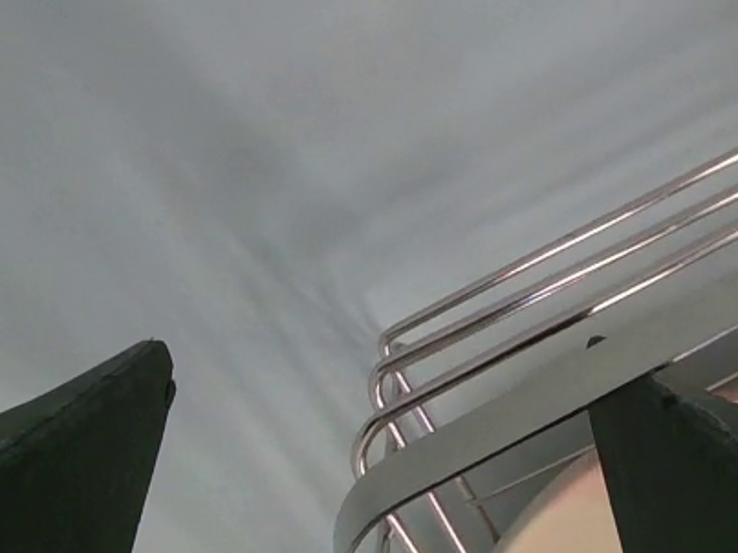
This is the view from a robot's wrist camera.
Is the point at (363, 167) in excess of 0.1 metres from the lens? Yes.
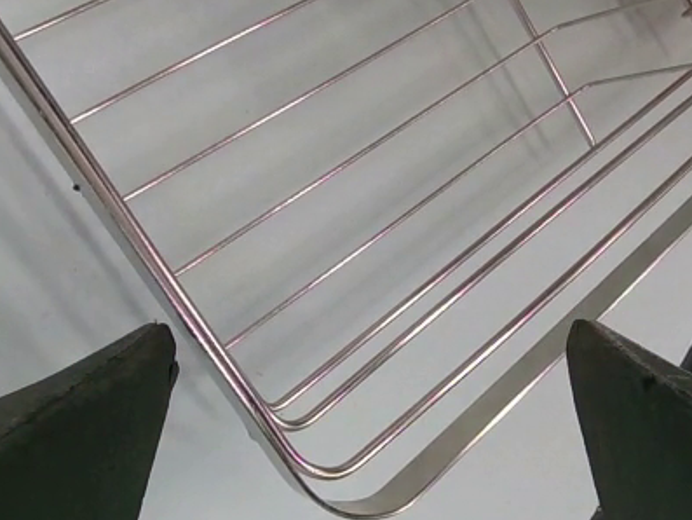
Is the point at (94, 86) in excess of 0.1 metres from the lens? Yes.
